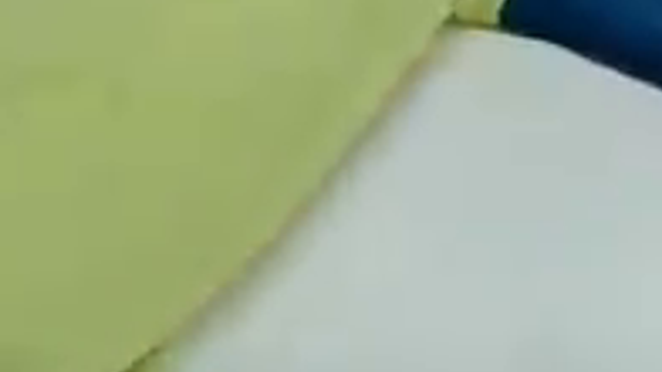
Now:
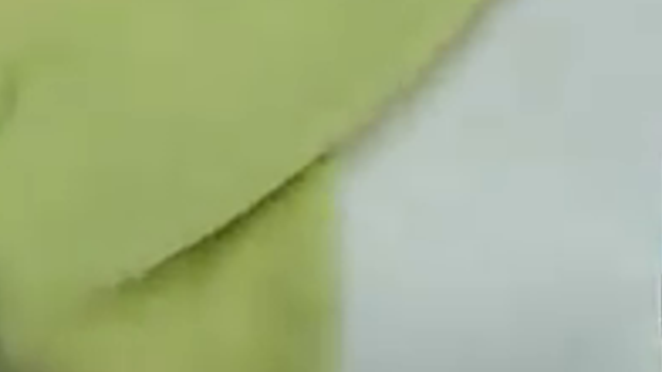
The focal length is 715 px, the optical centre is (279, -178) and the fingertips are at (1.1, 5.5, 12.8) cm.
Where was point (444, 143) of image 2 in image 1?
[293, 325]
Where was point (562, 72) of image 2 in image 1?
[417, 243]
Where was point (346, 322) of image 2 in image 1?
out of view
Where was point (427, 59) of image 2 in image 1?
[273, 238]
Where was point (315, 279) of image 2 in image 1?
out of view
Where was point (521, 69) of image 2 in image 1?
[376, 242]
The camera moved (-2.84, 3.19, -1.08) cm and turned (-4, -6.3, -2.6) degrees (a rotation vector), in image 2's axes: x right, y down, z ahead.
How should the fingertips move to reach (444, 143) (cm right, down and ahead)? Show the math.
Match in image 1: (293, 325)
Lens distortion: too large to triangulate
Estimated depth: about 16.5 cm
Right of the camera: about 4.2 cm
Down from the camera: about 8.1 cm
From the fingertips = (right, down, depth) - fingertips = (4.2, 8.1, 16.5) - (1.1, 5.5, 12.8) = (3.1, 2.6, 3.7) cm
Between the fingers? no
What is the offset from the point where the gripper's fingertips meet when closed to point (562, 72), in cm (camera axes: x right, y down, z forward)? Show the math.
Match in image 1: (417, 243)
Lens distortion: too large to triangulate
Estimated depth: about 17.4 cm
Right of the camera: about 7.6 cm
Down from the camera: about 6.7 cm
From the fingertips = (right, down, depth) - fingertips = (7.6, 6.7, 17.4) - (1.1, 5.5, 12.8) = (6.5, 1.2, 4.6) cm
Between the fingers? no
